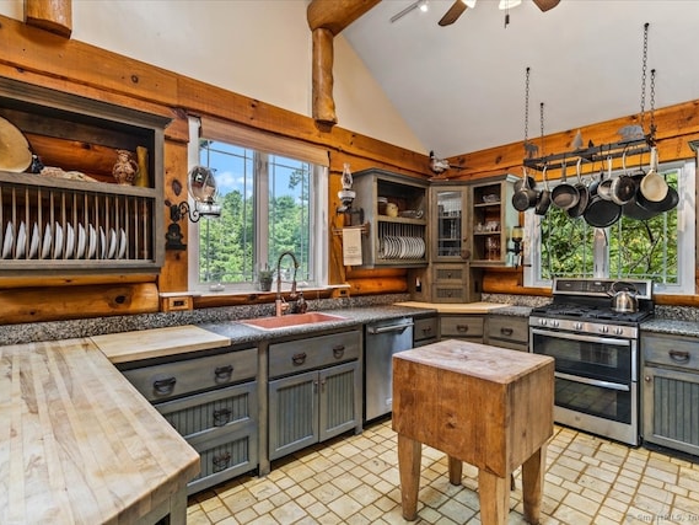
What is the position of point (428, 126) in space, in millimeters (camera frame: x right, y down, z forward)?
(868, -1511, 4208)

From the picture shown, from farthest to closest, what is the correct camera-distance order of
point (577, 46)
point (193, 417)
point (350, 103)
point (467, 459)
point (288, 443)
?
1. point (350, 103)
2. point (577, 46)
3. point (288, 443)
4. point (193, 417)
5. point (467, 459)

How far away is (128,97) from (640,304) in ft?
13.4

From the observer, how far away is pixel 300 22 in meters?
3.23

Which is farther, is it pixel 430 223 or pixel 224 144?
pixel 430 223

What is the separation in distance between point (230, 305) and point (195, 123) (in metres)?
1.32

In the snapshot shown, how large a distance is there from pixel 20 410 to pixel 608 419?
3465 mm

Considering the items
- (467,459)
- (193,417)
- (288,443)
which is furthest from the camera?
(288,443)

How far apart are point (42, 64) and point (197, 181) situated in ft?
3.22

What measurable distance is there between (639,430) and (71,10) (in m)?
4.53

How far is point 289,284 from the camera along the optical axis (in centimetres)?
318

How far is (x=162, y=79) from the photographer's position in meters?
2.49

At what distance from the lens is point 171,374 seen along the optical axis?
193 centimetres

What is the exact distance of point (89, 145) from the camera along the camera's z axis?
86.3 inches

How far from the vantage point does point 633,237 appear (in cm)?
338

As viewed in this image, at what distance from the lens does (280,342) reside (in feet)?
7.77

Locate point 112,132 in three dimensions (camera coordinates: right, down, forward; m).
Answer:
(-1.42, -0.78, 2.24)

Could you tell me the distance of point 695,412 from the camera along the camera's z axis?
251cm

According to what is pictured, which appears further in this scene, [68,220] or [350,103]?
[350,103]

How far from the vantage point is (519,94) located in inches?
137

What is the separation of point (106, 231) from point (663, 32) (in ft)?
12.6

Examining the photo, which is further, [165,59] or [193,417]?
[165,59]

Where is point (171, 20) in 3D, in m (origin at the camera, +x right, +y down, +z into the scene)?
(-1.19, -1.62, 2.51)
